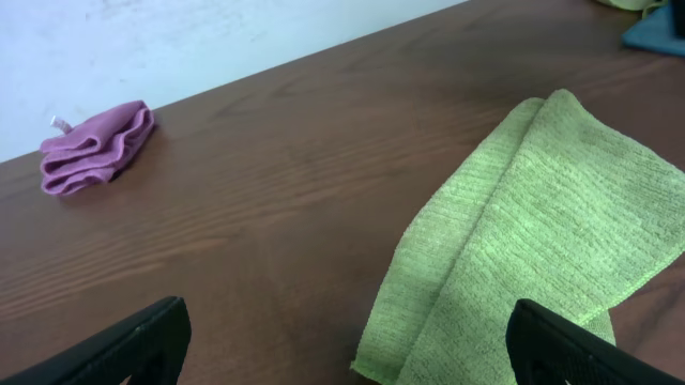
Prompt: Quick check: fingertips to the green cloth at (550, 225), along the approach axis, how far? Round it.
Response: approx. 6 inches

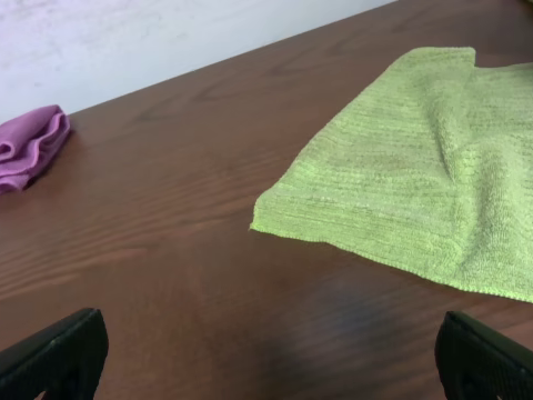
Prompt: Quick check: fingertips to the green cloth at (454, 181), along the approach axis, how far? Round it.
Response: approx. 8 inches

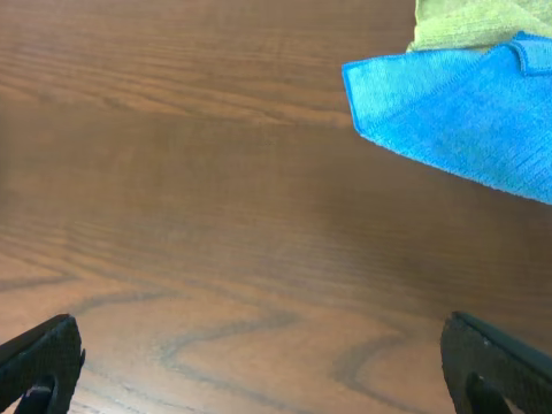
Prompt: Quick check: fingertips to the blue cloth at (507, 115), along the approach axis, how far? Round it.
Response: approx. 10 inches

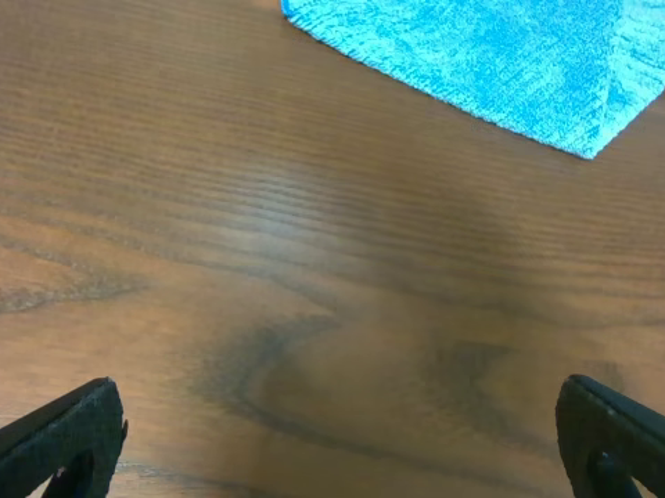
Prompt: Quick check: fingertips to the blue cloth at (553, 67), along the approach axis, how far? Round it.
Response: approx. 8 inches

